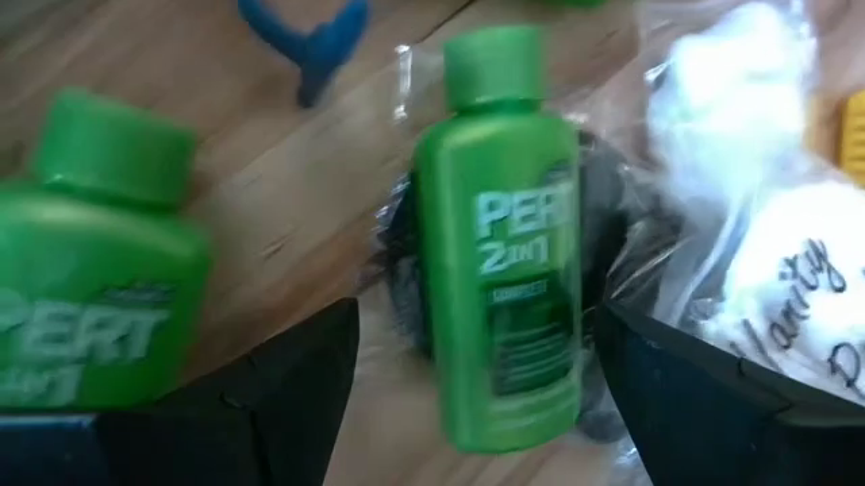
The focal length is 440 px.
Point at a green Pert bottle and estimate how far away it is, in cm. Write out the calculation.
Location: (499, 257)
Opposite edges: (492, 29), (502, 453)
Span in the image = √((502 − 492)² + (453 − 29)²) = 424 px
Real span ≈ 9.7 cm
Depth = focal length × real span ÷ span in the image = 440 × 9.7 ÷ 424 = 10.1 cm
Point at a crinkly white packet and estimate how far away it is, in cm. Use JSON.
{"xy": [756, 270], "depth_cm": 12.6}
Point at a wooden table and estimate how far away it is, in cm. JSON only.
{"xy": [176, 68], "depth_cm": 9.1}
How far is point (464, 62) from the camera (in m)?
0.091
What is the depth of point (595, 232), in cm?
13.1
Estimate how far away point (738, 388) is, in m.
0.063
